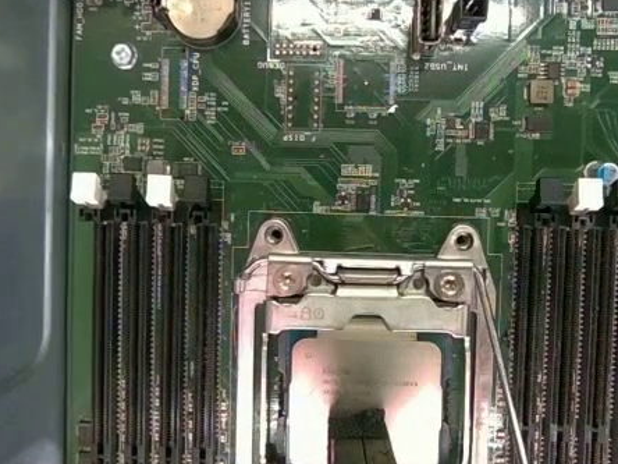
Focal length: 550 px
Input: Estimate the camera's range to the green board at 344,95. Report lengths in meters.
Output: ~0.161 meters
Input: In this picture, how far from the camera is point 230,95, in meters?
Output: ~0.163 meters
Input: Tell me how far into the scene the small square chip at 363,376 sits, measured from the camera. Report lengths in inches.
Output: ~6.2 inches
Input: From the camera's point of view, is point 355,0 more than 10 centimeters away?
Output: yes
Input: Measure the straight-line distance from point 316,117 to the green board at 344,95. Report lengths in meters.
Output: ~0.010 meters
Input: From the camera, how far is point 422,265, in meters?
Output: ~0.158 meters
